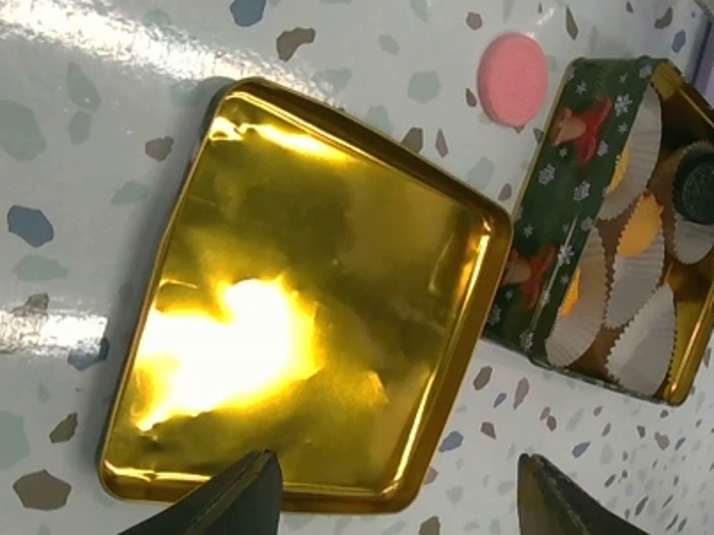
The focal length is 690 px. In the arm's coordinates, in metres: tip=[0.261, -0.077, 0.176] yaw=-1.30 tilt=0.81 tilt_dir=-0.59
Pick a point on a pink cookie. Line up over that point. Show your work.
Pink cookie: pixel (512, 68)
Going straight down, the gripper lands at: (149, 299)
Error right in the picture ≈ 0.192 m
Error up in the picture ≈ 0.088 m
Picture right, in the arm's axes = (cos(yaw), sin(yaw)) = (cos(-1.30), sin(-1.30)) = (0.267, -0.964)
Picture up, in the arm's axes = (-sin(yaw), cos(yaw)) = (0.964, 0.267)
Move = error right × picture right + error up × picture up = 0.192 × (0.267, -0.964) + 0.088 × (0.964, 0.267) = (0.136, -0.162) m
Target = tip + move = (0.261, -0.077) + (0.136, -0.162) = (0.397, -0.239) m
Length of the move = √(0.136² + (-0.162)²) = 0.212 m
Lined up to begin with (within 0.02 m)? 0.212 ≥ 0.02, so no
